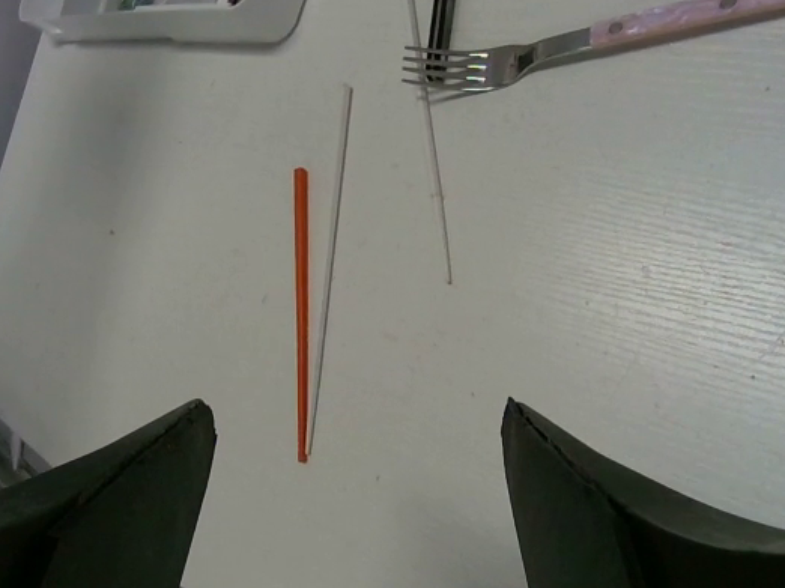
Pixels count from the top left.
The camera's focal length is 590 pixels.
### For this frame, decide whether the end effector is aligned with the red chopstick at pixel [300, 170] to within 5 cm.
nope

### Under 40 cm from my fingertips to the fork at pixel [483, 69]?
yep

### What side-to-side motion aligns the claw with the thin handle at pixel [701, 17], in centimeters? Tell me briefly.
Roughly 14.8 cm right for the thin handle at pixel [701, 17].

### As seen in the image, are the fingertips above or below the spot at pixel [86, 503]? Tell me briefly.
The fingertips appear above the spot at pixel [86, 503] in the image.

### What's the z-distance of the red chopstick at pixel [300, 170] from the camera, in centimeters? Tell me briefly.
It's roughly 38.3 cm from the lens.

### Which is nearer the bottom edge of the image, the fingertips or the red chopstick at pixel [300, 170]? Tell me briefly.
The fingertips are nearer the bottom of the image than the red chopstick at pixel [300, 170].

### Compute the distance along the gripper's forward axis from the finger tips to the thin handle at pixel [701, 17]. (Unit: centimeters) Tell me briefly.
About 19.9 cm along the axis.

